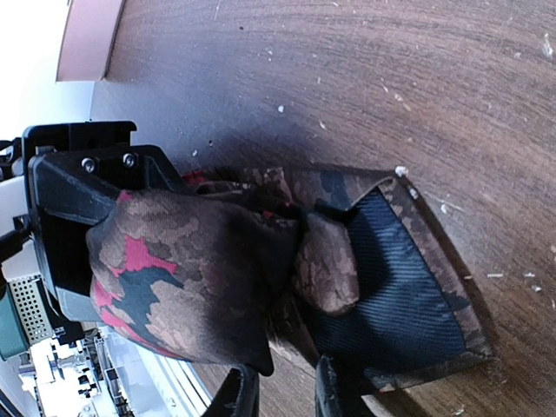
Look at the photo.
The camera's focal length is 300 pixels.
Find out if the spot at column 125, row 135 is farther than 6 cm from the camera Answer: yes
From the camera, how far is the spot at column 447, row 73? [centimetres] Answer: ~6.5 cm
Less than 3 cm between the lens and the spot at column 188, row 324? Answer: no
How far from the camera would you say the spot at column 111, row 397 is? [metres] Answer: ~0.654 m
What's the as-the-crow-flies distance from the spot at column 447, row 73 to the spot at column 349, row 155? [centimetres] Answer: ~4.0 cm
